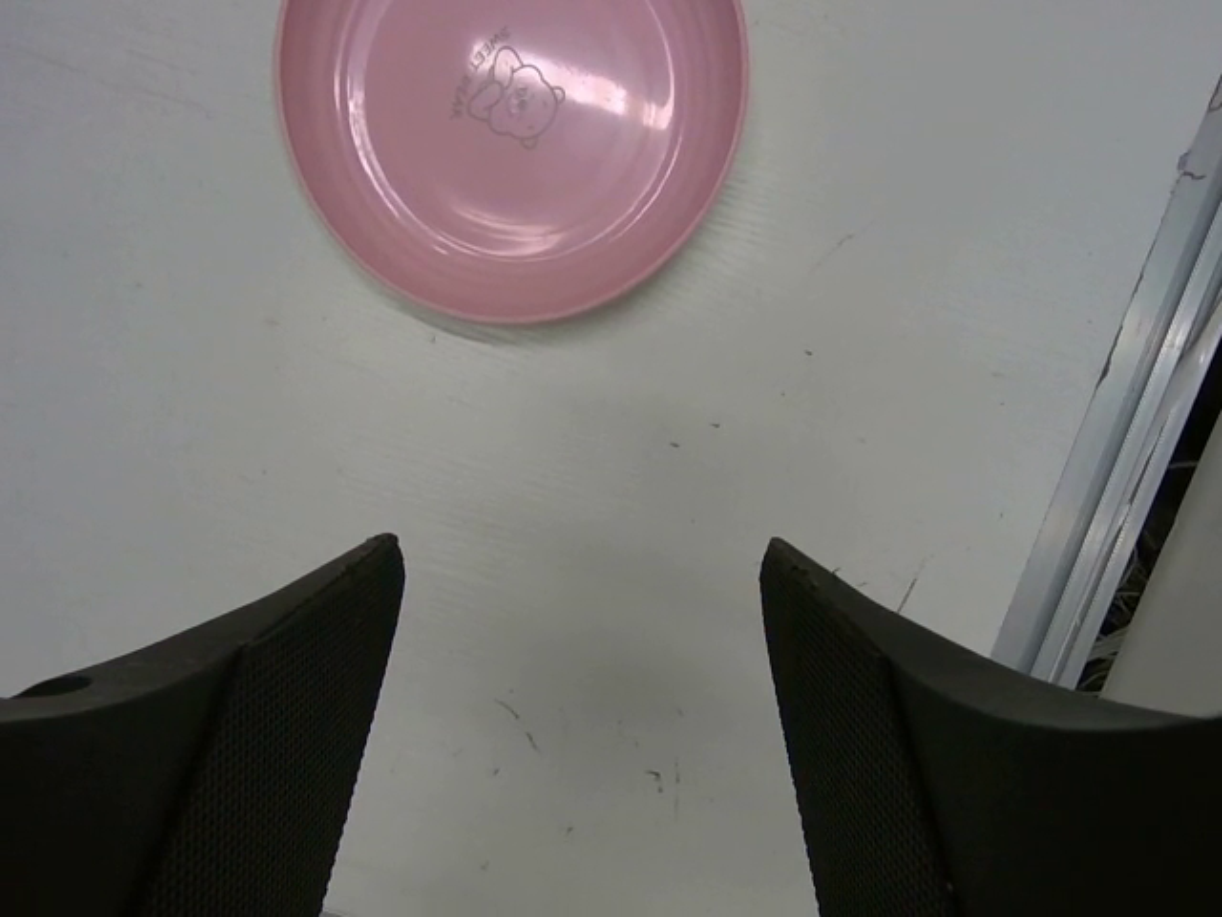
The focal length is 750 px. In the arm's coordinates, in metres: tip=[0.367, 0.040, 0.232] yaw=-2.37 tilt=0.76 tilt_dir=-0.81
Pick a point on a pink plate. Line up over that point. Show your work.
Pink plate: at (506, 155)
Going straight down, the gripper lands at: (596, 447)
Error right in the image ≈ -0.042 m
Error up in the image ≈ 0.136 m
Image right, in the arm's axes = (cos(yaw), sin(yaw)) = (cos(-2.37), sin(-2.37)) = (-0.717, -0.697)
Image up, in the arm's axes = (-sin(yaw), cos(yaw)) = (0.697, -0.717)
Move = error right × image right + error up × image up = -0.042 × (-0.717, -0.697) + 0.136 × (0.697, -0.717) = (0.125, -0.068) m
Target = tip + move = (0.367, 0.040) + (0.125, -0.068) = (0.492, -0.028) m
Distance to move = √(0.125² + (-0.068)²) = 0.142 m
Lined up to begin with (within 0.02 m)? 0.142 ≥ 0.02, so no
